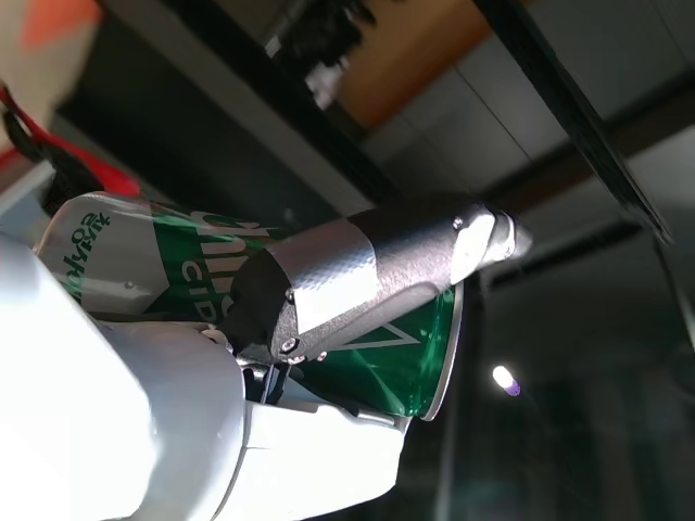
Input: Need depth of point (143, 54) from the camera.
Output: Maybe 2192 mm.
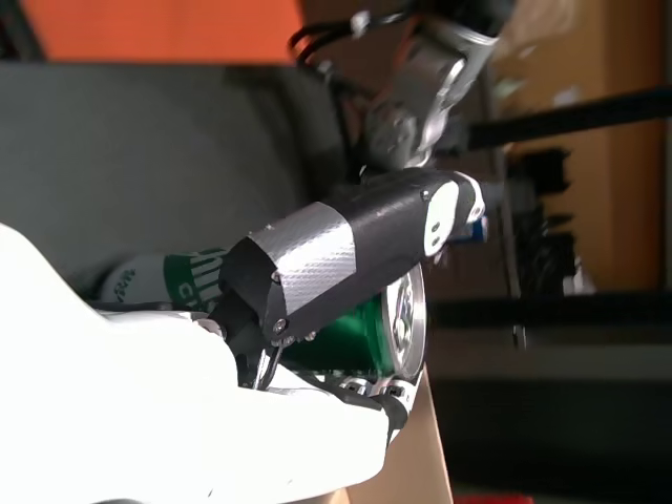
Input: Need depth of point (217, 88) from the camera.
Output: Maybe 270 mm.
